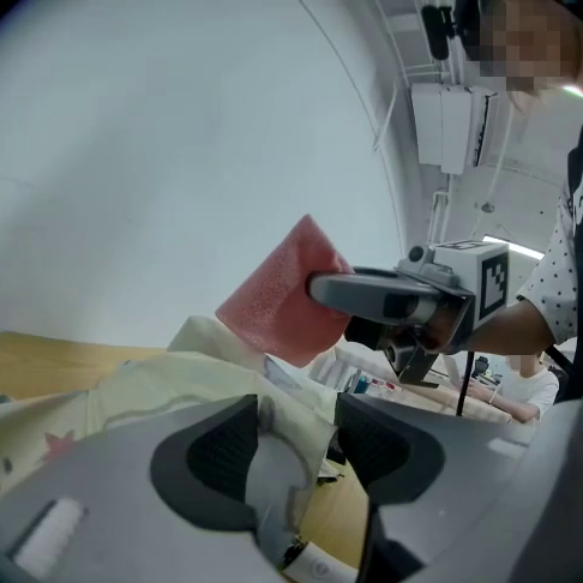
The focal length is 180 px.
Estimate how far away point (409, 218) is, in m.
2.293
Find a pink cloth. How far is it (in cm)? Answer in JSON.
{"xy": [271, 312], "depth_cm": 14.6}
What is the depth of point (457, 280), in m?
0.125
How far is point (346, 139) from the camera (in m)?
0.661
